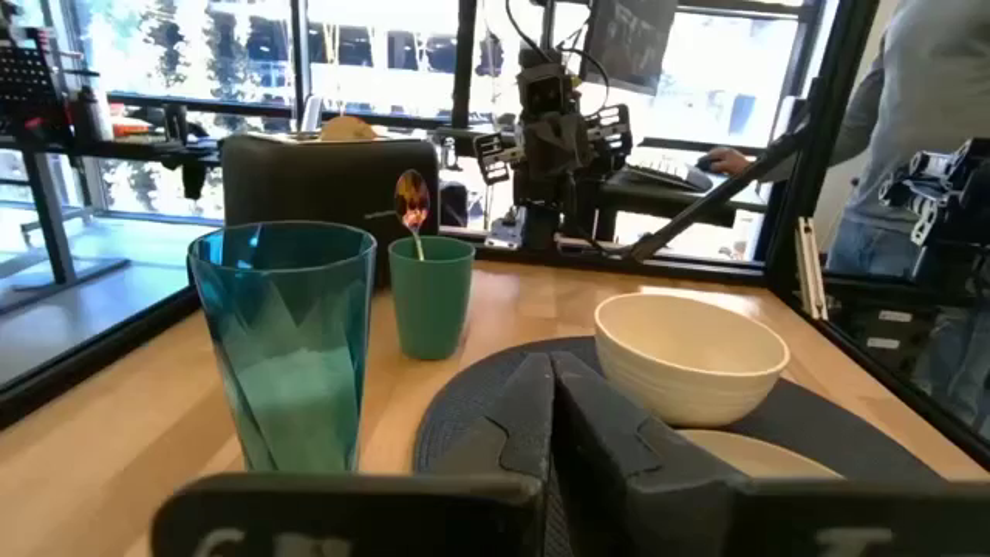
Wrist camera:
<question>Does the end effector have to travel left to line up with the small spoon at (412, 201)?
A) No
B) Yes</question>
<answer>B)</answer>
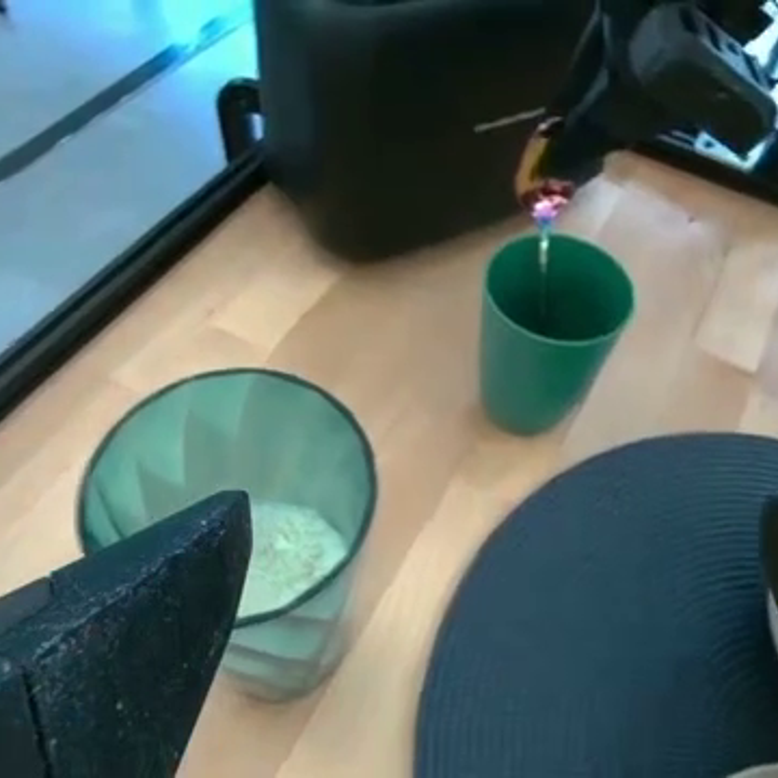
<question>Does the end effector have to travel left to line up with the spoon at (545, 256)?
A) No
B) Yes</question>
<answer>A)</answer>
